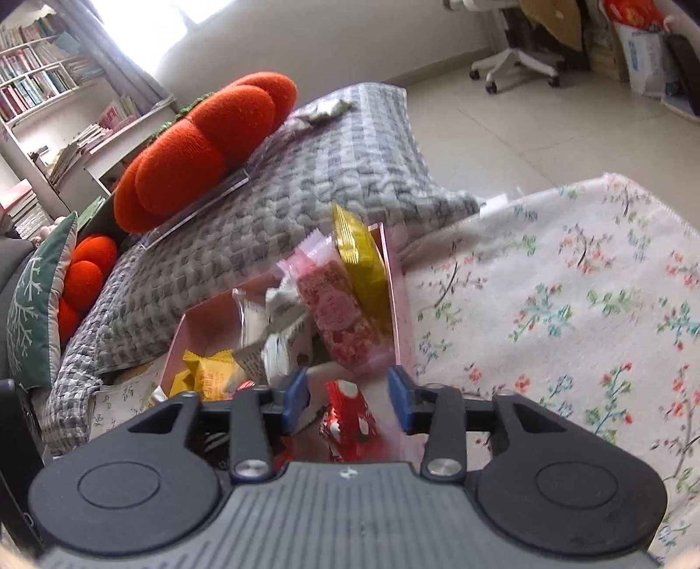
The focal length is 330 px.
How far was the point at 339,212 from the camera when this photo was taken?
0.743ft

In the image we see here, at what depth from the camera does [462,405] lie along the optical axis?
83 mm

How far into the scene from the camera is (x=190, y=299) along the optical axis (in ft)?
1.172

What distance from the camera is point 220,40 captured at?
1402mm

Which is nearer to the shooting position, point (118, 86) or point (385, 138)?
point (385, 138)

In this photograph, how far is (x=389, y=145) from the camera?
0.373 m

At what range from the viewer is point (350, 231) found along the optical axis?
0.215 metres

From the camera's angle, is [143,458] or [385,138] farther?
[385,138]

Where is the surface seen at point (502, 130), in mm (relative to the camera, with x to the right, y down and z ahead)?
(559, -605, 966)

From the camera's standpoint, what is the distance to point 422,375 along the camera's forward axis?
0.708ft

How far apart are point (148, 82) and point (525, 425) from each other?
2.336 metres

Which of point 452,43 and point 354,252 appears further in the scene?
point 452,43

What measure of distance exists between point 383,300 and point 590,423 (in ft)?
0.517

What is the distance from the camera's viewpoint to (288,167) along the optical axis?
0.394m

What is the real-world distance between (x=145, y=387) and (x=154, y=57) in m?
2.172

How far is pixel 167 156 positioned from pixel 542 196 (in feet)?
1.430

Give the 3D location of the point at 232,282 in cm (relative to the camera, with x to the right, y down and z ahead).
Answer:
(-12.4, -1.7, 33.6)

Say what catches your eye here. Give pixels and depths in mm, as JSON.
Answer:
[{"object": "gold pack", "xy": [361, 254], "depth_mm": 203}, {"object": "floral cloth", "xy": [568, 306], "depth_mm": 190}, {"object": "pink pack", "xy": [339, 315], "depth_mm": 218}]
